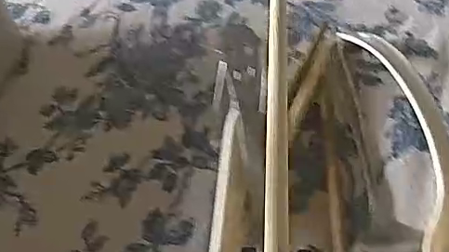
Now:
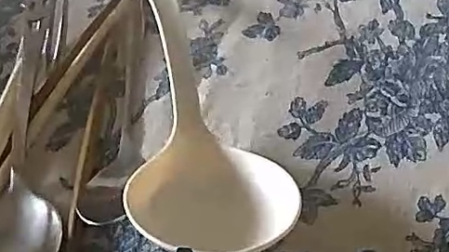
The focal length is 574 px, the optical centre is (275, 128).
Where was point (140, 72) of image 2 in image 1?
[367, 128]
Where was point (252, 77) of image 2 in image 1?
out of view
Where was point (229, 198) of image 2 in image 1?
out of view
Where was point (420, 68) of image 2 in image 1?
out of view
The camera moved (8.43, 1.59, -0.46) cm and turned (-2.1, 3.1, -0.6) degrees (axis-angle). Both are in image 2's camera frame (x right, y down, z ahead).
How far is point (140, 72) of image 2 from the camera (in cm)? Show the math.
Match in image 1: (367, 128)
Lens distortion: small
Without the rotation = (367, 128) rotated by (2.1, -3.1, 0.6) degrees = (336, 108)
Parallax in x = 336 - 140 = 196 px
Pixels from centre = 336 - 275 = 61 px
Depth = (focal length × move right - pixels from centre × move ahead) / parallax = (574 × 8.43 - 61 × (-0.46)) / 196 = (4838.82 - (-28.06)) / 196 = 4866.88 / 196 = 24.8 cm
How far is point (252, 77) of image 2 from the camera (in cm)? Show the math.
Match in image 1: out of view, so can't triangulate
Estimated depth ≈ 23.6 cm
